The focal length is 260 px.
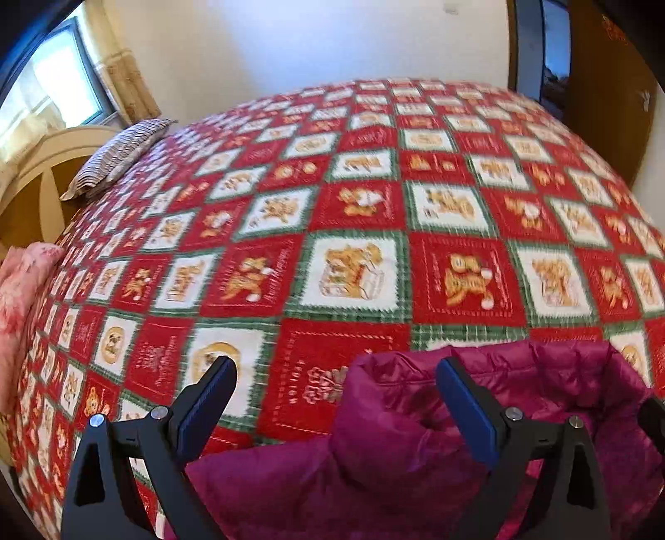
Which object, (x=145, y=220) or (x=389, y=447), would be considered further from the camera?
(x=145, y=220)

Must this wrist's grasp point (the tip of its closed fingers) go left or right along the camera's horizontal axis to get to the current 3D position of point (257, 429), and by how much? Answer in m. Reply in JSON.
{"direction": "left", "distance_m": 0.055}

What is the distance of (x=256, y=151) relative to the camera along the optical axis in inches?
16.48

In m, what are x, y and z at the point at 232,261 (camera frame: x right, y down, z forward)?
(-0.108, -0.025, 0.253)

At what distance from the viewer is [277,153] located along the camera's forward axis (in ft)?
1.28

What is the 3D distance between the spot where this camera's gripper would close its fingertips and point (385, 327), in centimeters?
6.1

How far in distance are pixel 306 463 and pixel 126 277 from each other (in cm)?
36.3

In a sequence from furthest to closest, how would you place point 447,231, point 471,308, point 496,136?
point 496,136
point 447,231
point 471,308

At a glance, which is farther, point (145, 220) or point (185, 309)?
point (145, 220)

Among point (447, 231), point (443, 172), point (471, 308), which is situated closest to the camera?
point (471, 308)

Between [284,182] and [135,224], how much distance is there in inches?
12.89

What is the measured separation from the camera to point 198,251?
281mm

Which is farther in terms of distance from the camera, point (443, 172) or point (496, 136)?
point (496, 136)

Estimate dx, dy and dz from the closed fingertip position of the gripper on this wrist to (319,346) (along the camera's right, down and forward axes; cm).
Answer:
(-1.1, 0.9, 5.0)

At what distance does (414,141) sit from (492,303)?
29.4 cm

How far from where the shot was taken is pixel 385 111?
0.45 metres

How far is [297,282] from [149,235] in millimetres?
314

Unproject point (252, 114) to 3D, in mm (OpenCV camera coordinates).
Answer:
(-252, -526, 626)

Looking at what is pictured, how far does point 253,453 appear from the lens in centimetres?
12.2

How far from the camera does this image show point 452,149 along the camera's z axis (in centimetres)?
31.9

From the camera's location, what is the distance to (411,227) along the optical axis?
23.1 cm

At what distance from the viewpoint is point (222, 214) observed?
0.31 metres

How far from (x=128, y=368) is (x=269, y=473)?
0.721 ft

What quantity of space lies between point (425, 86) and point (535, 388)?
85.4cm

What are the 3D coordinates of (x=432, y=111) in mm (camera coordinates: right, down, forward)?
(211, -376, 429)

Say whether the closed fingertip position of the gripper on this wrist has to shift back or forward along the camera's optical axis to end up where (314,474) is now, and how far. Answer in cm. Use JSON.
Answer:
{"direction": "back", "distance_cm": 2.1}

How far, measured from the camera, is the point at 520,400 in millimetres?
117
